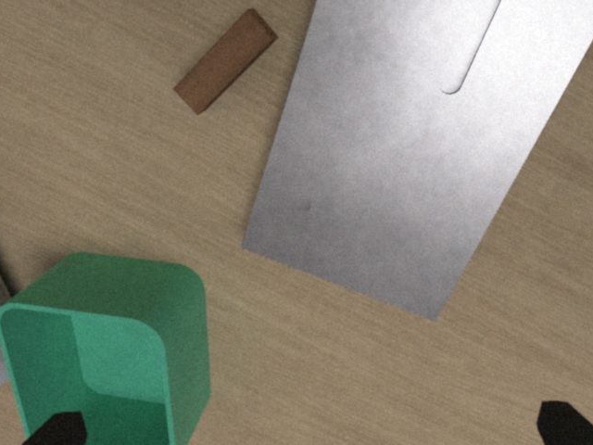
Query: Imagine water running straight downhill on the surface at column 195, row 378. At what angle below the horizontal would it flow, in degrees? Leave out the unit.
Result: 90
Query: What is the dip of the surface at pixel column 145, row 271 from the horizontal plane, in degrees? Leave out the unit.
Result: 90
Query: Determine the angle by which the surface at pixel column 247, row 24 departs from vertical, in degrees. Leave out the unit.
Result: 90
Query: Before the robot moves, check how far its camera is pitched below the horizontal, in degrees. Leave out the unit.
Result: 63
